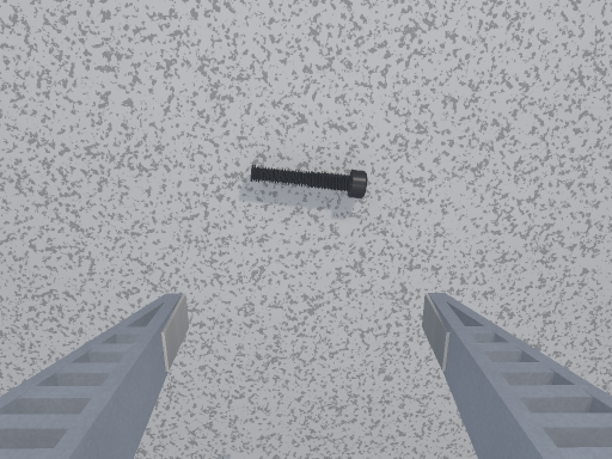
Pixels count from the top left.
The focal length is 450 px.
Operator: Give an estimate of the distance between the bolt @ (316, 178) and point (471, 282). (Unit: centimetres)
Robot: Roughly 12.0 centimetres
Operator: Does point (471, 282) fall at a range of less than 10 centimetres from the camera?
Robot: No
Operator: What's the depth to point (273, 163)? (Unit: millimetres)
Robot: Roughly 253 millimetres
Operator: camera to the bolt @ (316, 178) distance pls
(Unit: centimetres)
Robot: Roughly 24.6 centimetres
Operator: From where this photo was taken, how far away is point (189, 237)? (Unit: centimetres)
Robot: Roughly 26.5 centimetres
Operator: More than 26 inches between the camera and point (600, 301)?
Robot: No
